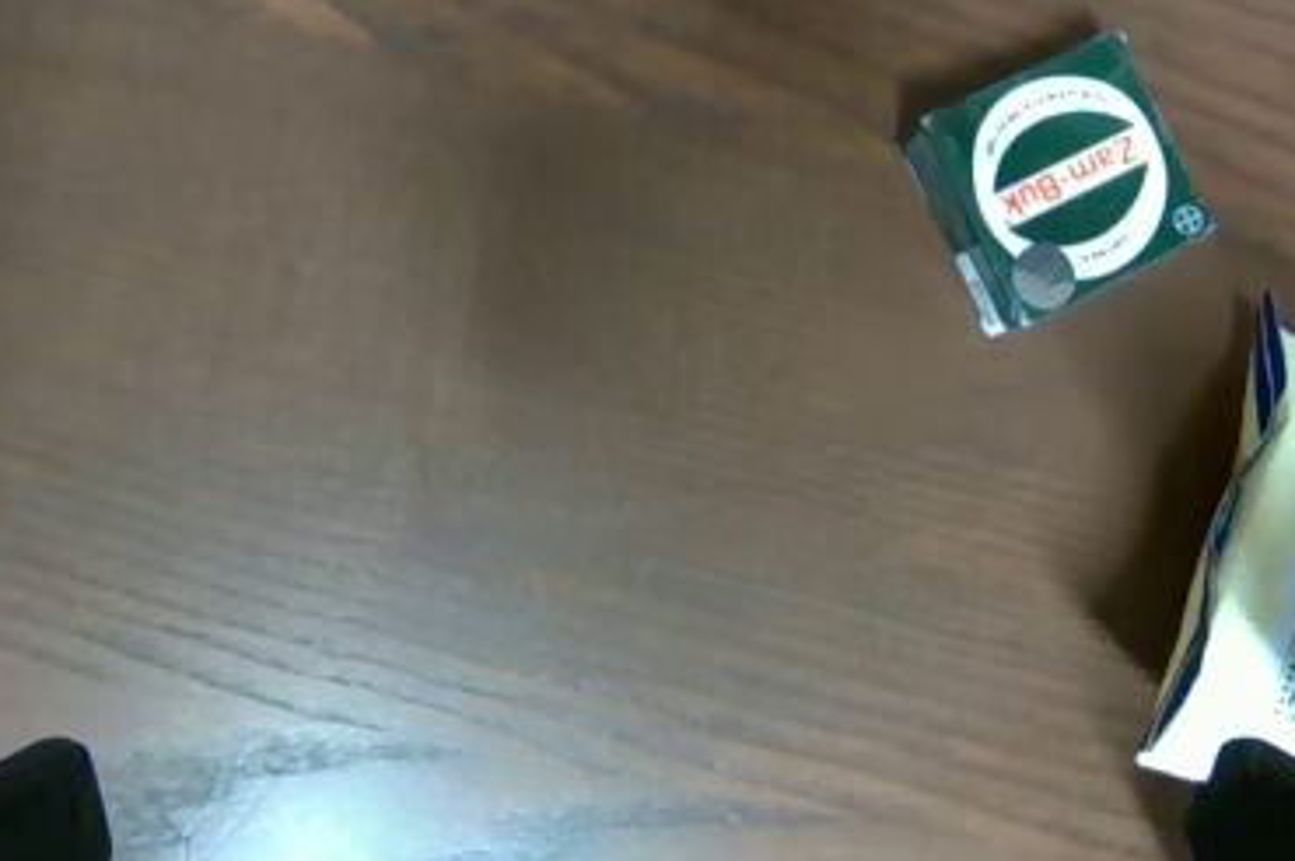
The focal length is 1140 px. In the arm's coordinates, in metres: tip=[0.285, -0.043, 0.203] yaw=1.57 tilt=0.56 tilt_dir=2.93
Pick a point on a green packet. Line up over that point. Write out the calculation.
Green packet: pixel (1062, 197)
Where the gripper would land: (530, 601)
Gap right in the picture ≈ 0.140 m
Gap up in the picture ≈ 0.109 m
Picture right, in the arm's axes = (cos(yaw), sin(yaw)) = (cos(1.57), sin(1.57)) = (0.001, 1.000)
Picture up, in the arm's axes = (-sin(yaw), cos(yaw)) = (-1.000, 0.001)
Move = gap right * picture right + gap up * picture up = 0.140 * (0.001, 1.000) + 0.109 * (-1.000, 0.001) = (-0.109, 0.140) m
Target = tip + move = (0.285, -0.043) + (-0.109, 0.140) = (0.176, 0.097) m
Length of the move = sqrt((-0.109)^2 + 0.140^2) = 0.177 m
Lined up already (within 0.02 m)? 0.177 >= 0.02, so no
